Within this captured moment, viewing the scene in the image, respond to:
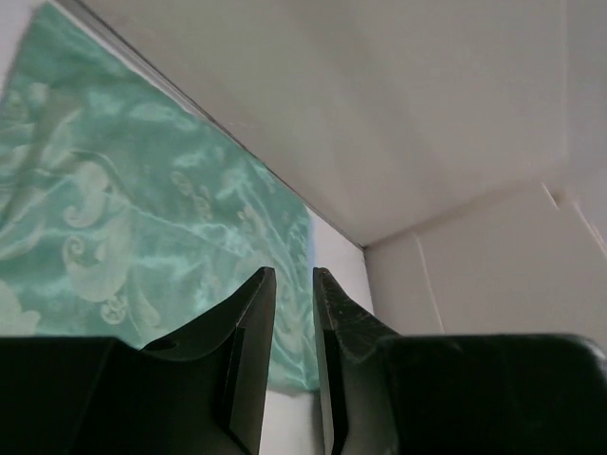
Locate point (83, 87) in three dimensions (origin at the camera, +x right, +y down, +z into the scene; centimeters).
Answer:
(-25.1, -16.4, 41.4)

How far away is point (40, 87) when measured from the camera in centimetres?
37.6

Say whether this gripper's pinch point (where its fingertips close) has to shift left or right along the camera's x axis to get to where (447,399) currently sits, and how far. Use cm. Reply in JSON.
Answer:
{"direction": "right", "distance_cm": 1.7}

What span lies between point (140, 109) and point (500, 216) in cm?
84.4

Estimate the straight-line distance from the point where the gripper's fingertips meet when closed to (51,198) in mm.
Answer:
293

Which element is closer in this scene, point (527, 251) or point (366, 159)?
point (366, 159)

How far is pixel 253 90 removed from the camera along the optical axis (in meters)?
0.62

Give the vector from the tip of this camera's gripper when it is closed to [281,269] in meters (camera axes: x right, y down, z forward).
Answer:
(-0.036, 0.046, 0.477)

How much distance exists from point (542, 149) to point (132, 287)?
884 mm

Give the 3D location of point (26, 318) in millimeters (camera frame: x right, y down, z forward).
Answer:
(-214, 65, 280)

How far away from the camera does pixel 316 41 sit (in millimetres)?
562

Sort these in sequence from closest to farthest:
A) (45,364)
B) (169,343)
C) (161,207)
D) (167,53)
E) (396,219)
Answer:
(45,364) → (169,343) → (161,207) → (167,53) → (396,219)

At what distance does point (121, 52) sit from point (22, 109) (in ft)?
0.69

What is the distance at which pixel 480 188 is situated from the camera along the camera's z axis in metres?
0.93

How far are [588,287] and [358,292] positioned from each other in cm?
48.4

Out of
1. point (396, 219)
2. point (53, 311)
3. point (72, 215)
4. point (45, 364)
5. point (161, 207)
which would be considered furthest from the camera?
point (396, 219)

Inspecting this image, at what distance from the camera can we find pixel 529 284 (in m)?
0.83

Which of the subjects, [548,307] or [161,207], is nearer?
[161,207]

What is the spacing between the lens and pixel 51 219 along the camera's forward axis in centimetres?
32.7

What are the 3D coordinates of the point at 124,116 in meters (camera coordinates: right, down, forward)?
(-0.222, -0.143, 0.450)

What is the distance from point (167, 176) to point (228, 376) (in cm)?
44.9

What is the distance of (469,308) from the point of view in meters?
0.88

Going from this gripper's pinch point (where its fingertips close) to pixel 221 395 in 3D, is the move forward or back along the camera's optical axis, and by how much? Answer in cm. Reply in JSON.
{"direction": "back", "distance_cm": 8.5}

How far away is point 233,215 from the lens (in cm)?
55.9

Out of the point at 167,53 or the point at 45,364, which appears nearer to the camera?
the point at 45,364

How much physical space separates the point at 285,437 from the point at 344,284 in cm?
41.0

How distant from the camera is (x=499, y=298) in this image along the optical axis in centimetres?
85.4
